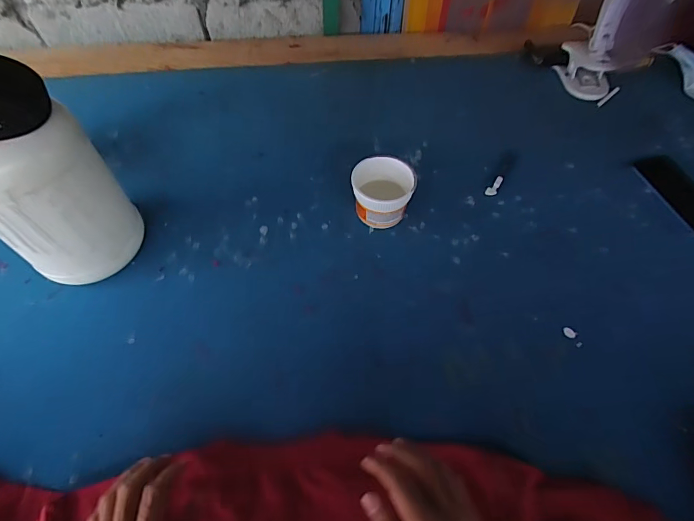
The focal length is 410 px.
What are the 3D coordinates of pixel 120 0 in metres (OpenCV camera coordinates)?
(-0.550, -0.632, 0.989)

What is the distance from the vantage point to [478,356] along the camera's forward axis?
1.750 feet

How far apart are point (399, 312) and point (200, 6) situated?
940mm

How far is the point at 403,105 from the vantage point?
807mm

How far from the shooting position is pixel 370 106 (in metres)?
0.80

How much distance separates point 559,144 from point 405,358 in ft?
1.71

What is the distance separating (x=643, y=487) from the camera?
1.470ft

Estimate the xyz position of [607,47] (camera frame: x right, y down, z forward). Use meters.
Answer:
(0.503, -0.411, 0.785)

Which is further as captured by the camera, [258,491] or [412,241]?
[412,241]

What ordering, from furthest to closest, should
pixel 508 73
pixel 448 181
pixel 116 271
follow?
pixel 508 73, pixel 448 181, pixel 116 271

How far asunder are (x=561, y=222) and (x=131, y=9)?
43.14 inches

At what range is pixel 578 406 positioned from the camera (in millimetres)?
499

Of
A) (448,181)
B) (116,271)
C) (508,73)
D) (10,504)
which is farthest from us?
(508,73)

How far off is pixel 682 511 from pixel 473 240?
15.48 inches

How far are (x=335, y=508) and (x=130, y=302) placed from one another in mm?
380

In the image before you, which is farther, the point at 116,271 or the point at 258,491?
the point at 116,271

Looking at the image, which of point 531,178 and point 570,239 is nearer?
point 570,239

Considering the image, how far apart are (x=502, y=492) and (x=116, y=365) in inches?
18.93

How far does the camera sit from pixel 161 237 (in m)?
0.63

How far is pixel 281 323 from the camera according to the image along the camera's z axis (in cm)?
56.0

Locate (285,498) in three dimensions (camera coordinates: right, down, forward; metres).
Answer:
(-0.066, 0.254, 0.434)

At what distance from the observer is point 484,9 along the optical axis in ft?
3.28

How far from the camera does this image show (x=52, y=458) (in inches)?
18.18
